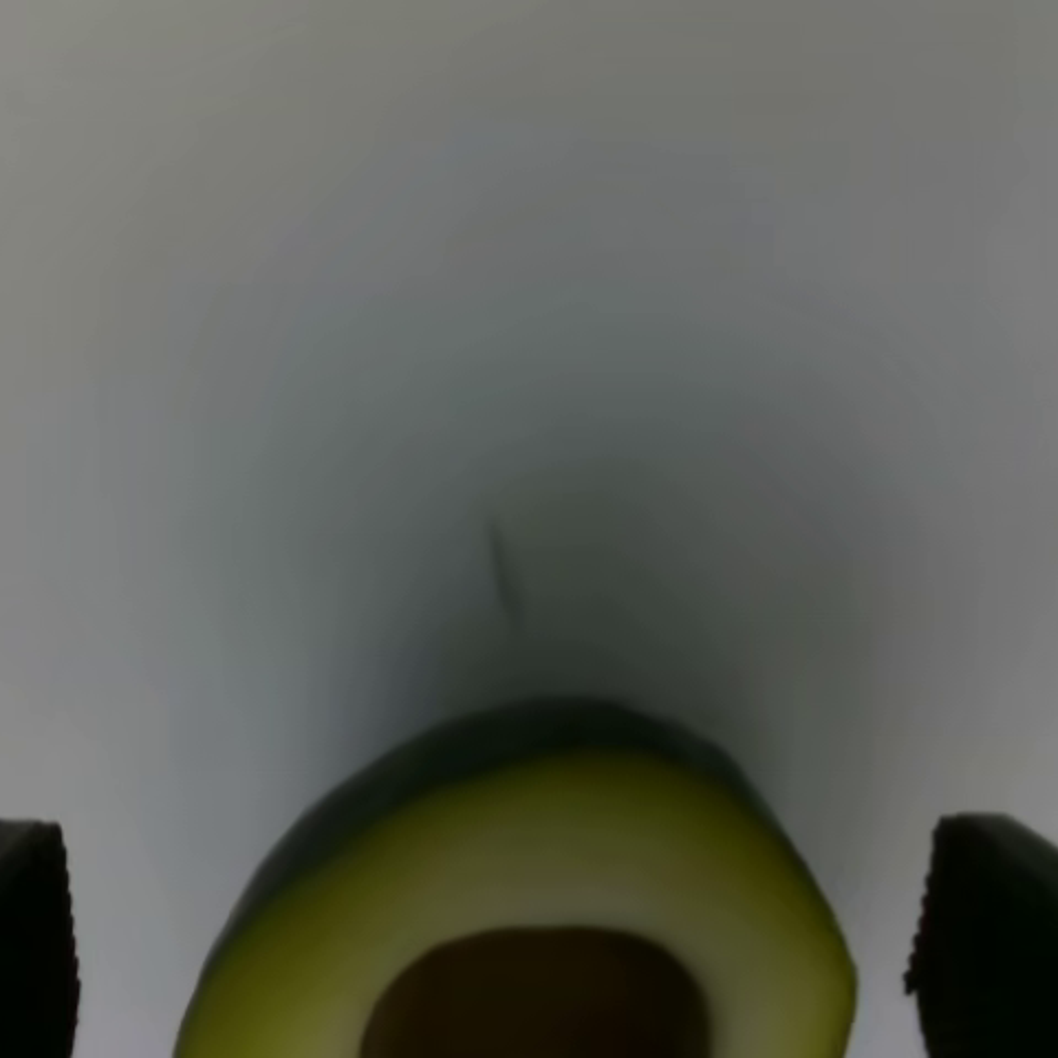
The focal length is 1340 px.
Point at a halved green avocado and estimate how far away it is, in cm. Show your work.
Position in the image: (560, 880)
Edge pixels: (252, 880), (812, 880)
Span in pixels = 812 - 252 = 560 px
True span ≈ 5.5 cm
Depth = focal length × true span / span in pixels = 1340 × 5.5 / 560 = 13.2 cm
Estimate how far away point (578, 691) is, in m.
0.163
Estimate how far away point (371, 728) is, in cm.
16.8
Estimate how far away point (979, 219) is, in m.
0.144
